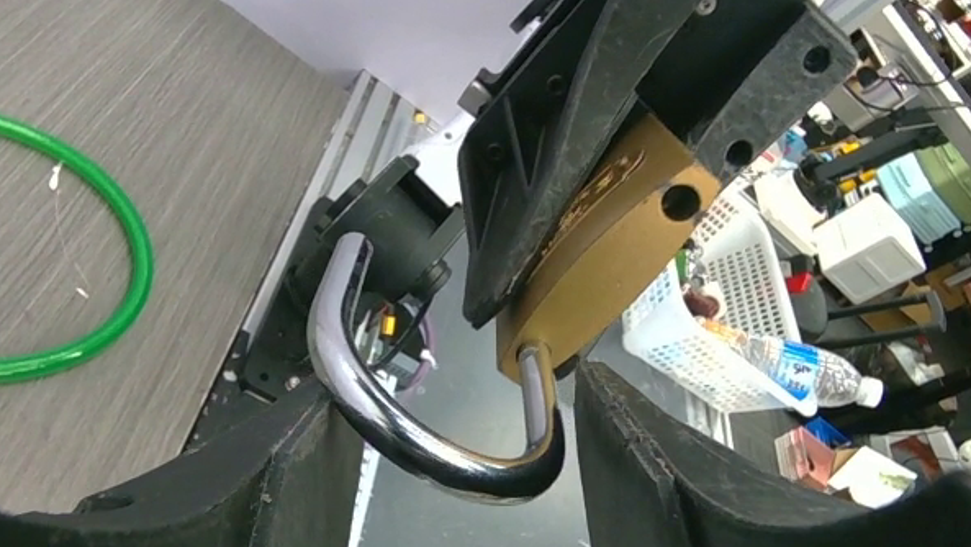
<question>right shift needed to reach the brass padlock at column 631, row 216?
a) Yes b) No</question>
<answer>a</answer>
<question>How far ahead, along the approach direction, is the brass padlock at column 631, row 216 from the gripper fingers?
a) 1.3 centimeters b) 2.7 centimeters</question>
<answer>b</answer>
